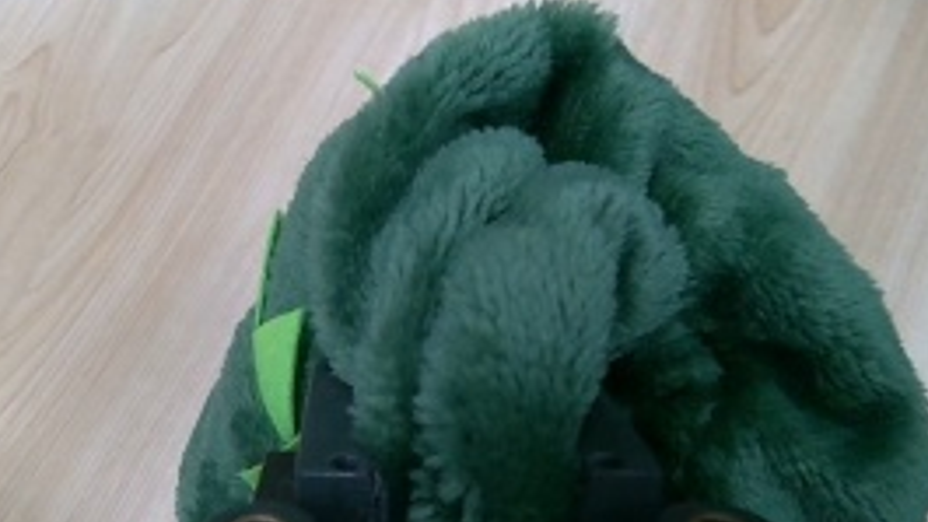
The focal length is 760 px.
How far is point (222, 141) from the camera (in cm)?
31.3
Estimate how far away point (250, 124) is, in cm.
31.3
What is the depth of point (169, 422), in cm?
29.6
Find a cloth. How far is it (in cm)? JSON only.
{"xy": [544, 250], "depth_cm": 7.3}
